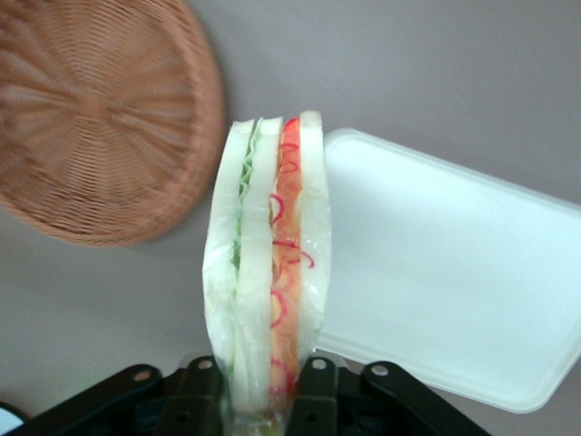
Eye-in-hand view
distance camera to the basket located at <100, 119> (centimeters) ... 38.3
how much farther the tray located at <453, 272> is than the sandwich located at <269, 263> (centimeters) ... 28.8
dist the basket located at <100, 119> to the tray located at <453, 272> (centimeters) ... 43.5
direct distance pixel <97, 348>–the sandwich located at <269, 263> (centimeters) ... 48.2
depth of pixel <559, 308> (centimeters) ... 41.2
